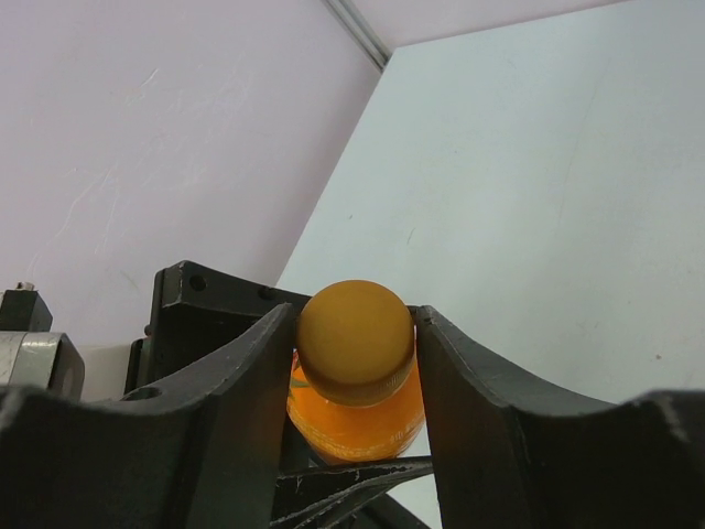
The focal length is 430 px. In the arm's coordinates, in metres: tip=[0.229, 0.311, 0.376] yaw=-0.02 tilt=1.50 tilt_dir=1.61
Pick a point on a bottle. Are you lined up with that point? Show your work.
Bottle: at (356, 402)
Going straight down, the gripper lands at: (353, 315)
Gap right in the image ≈ -0.003 m
Gap up in the image ≈ -0.028 m
Image right, in the arm's axes = (cos(yaw), sin(yaw)) = (cos(-0.02), sin(-0.02)) = (1.000, -0.020)
Image up, in the arm's axes = (-sin(yaw), cos(yaw)) = (0.020, 1.000)
Move = gap right × image right + gap up × image up = -0.003 × (1.000, -0.020) + (-0.028) × (0.020, 1.000) = (-0.004, -0.028) m
Target = tip + move = (0.229, 0.311) + (-0.004, -0.028) = (0.225, 0.283) m
Distance to move = √((-0.004)² + (-0.028)²) = 0.028 m
Lined up (within 0.02 m)? 0.028 ≥ 0.02, so no
